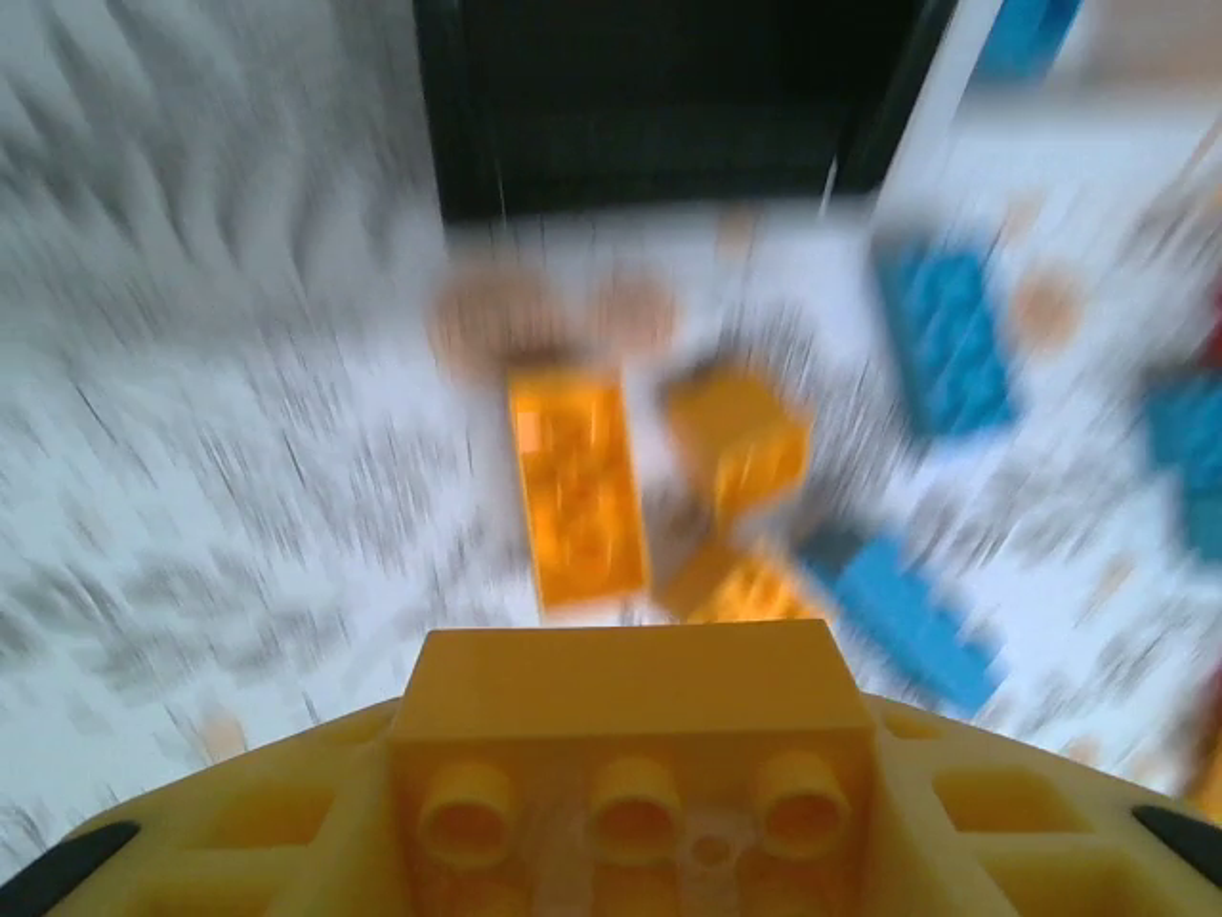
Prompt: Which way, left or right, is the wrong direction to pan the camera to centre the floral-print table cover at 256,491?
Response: right

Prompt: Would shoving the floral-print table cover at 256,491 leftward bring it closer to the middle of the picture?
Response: no

